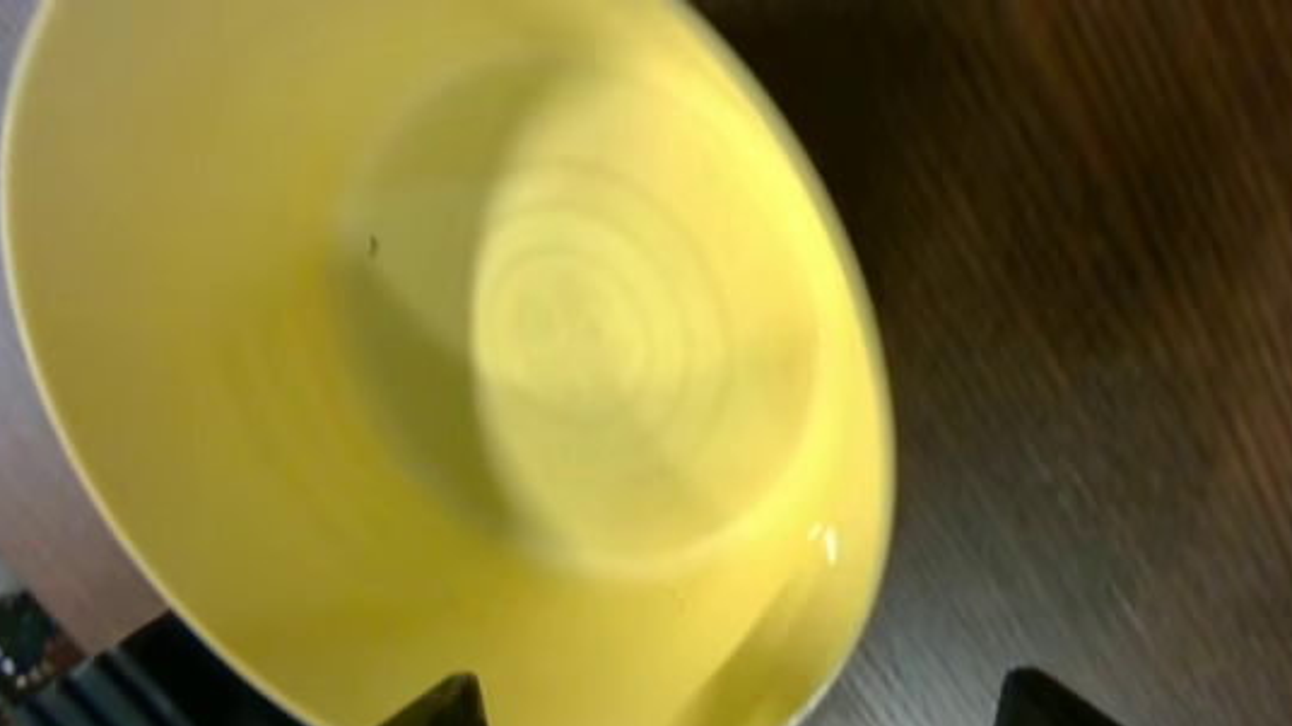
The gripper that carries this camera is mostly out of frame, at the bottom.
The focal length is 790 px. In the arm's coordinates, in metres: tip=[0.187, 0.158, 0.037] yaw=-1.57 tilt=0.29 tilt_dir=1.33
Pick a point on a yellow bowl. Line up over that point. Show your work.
Yellow bowl: at (442, 300)
Spot straight below the gripper: (804, 571)
Gap right in the picture ≈ -0.071 m
Gap up in the picture ≈ 0.037 m
Picture right, in the arm's axes = (cos(yaw), sin(yaw)) = (cos(-1.57), sin(-1.57)) = (0.001, -1.000)
Picture up, in the arm's axes = (-sin(yaw), cos(yaw)) = (1.000, 0.001)
Move = gap right * picture right + gap up * picture up = -0.071 * (0.001, -1.000) + 0.037 * (1.000, 0.001) = (0.037, 0.071) m
Goal = tip + move = (0.187, 0.158) + (0.037, 0.071) = (0.224, 0.229) m
Distance to move = sqrt(0.037^2 + 0.071^2) = 0.080 m
Already lined up (within 0.02 m)? 0.080 >= 0.02, so no
